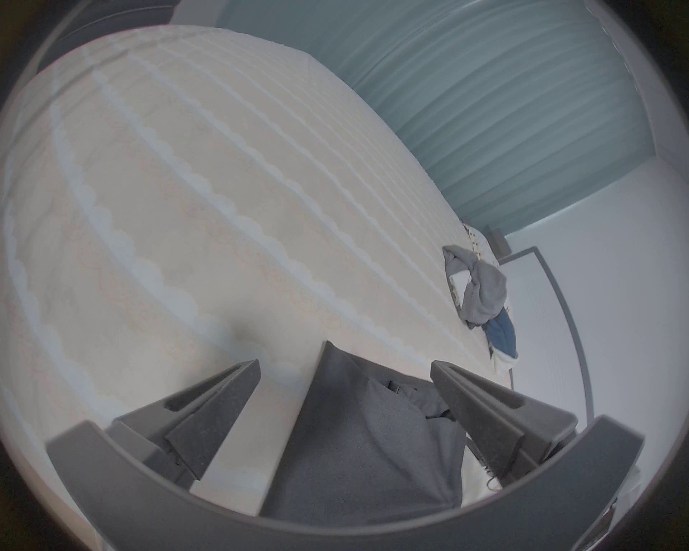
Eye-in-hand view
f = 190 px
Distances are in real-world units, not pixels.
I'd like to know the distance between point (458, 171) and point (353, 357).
about 1563 mm
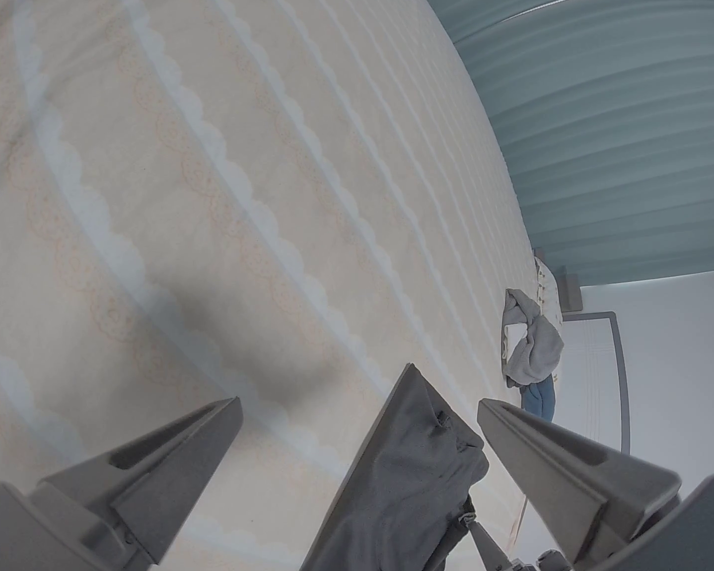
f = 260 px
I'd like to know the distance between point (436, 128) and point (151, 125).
about 419 mm
